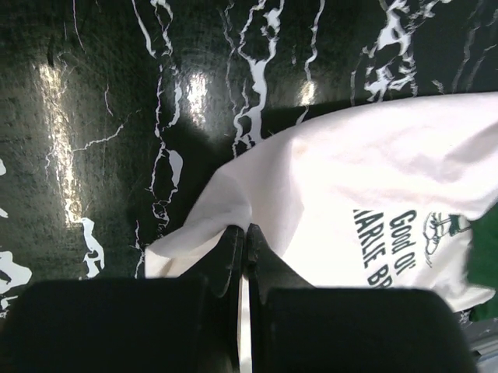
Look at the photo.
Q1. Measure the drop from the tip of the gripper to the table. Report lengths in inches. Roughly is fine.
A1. ~3 inches.

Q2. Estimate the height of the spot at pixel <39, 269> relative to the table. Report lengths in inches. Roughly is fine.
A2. ~0 inches.

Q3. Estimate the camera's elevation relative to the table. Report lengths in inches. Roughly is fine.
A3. ~7 inches.

